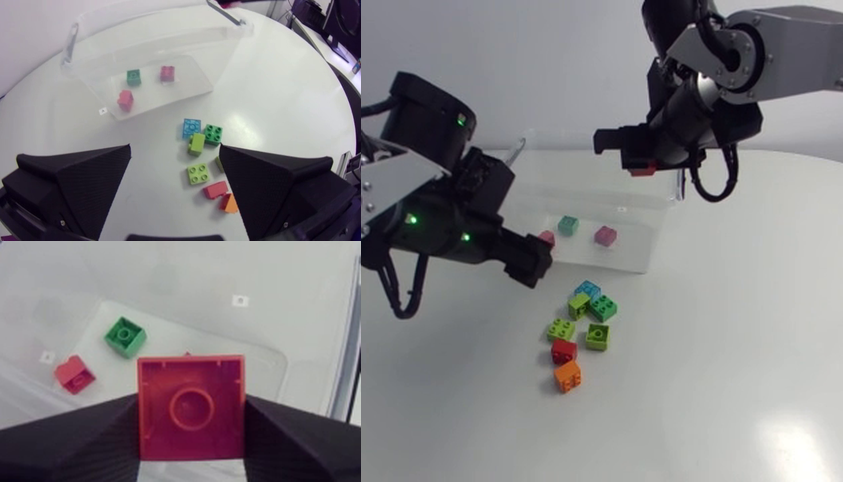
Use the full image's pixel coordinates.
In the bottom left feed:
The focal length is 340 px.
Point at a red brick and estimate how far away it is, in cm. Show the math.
Pixel: (190, 397)
Opposite edges: (191, 357), (191, 460)
Span in pixels = 460 - 357 = 103 px
Actual span ≈ 3.2 cm
Distance from the camera = focal length × actual span / span in pixels = 340 × 3.2 / 103 = 10.6 cm
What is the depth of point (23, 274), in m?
0.284
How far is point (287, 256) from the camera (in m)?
0.244
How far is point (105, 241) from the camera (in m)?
0.315
